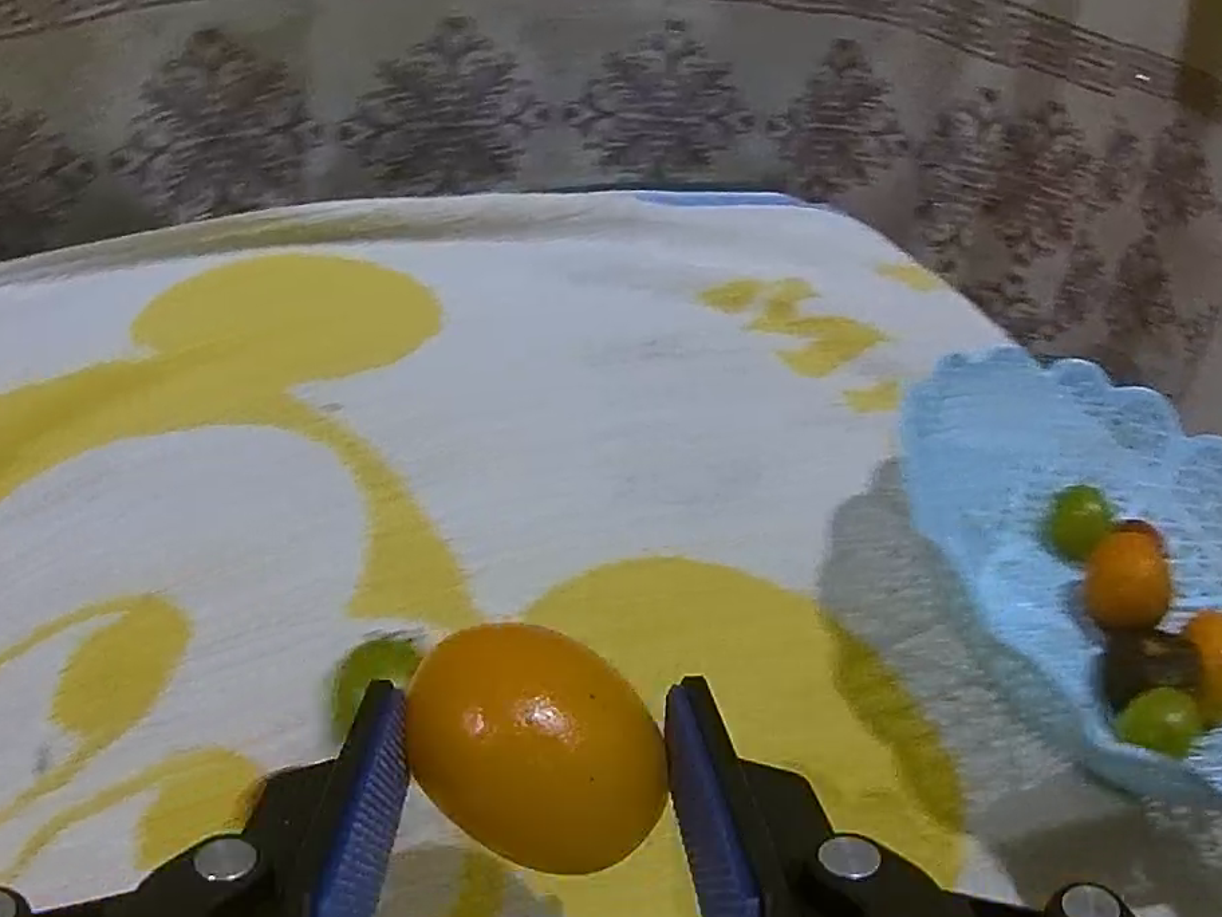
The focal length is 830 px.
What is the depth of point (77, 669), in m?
0.225
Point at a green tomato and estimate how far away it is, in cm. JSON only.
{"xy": [1159, 721], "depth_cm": 18.1}
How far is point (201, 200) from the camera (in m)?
0.493
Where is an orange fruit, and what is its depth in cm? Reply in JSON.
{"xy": [533, 746], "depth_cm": 11.2}
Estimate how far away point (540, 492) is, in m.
0.301
